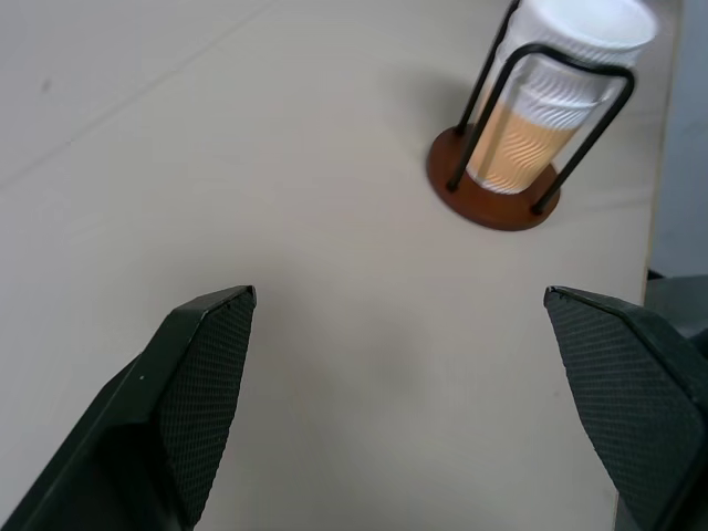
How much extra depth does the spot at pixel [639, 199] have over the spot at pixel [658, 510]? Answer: The depth gap between the spot at pixel [658, 510] and the farther spot at pixel [639, 199] is 278 mm.
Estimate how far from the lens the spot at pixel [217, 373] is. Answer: Relative to the camera, the spot at pixel [217, 373] sits at a depth of 79 mm.
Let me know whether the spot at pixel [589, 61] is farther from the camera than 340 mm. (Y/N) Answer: N
